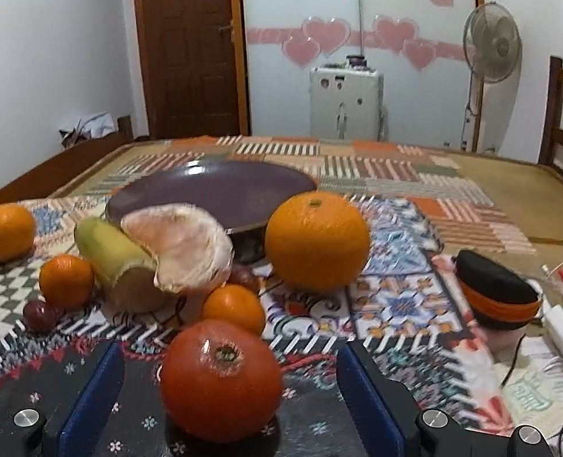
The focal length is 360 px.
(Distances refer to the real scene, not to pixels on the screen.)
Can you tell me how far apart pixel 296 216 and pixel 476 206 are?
809 mm

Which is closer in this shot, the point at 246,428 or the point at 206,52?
the point at 246,428

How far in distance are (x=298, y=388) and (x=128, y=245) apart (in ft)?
0.431

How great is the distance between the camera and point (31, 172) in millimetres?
805

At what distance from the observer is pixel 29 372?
14.6 cm

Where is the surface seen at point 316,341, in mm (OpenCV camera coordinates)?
(20, 60, 185)

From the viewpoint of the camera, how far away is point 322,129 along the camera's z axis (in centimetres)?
181.8

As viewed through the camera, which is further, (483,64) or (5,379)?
(483,64)

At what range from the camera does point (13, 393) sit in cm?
13.0

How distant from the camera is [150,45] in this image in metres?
2.478

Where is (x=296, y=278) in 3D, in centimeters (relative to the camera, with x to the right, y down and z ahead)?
(0.9, 2.9, 20.9)

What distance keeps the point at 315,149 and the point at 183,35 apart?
1929mm

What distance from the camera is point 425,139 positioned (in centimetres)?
209.6

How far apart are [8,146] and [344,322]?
1785 millimetres

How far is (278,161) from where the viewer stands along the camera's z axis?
3.625 feet

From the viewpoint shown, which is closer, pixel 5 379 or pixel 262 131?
pixel 5 379

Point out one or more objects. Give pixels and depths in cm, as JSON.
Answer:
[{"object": "pomelo segment", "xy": [181, 248], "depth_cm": 19.2}, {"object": "red tomato", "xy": [221, 381], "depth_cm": 11.0}, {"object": "big orange", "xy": [318, 241], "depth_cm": 19.9}, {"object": "empty purple plate", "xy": [216, 191], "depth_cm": 35.9}, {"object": "patchwork cloth", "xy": [400, 280], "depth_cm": 23.5}]

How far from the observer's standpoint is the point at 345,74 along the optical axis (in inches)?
65.03
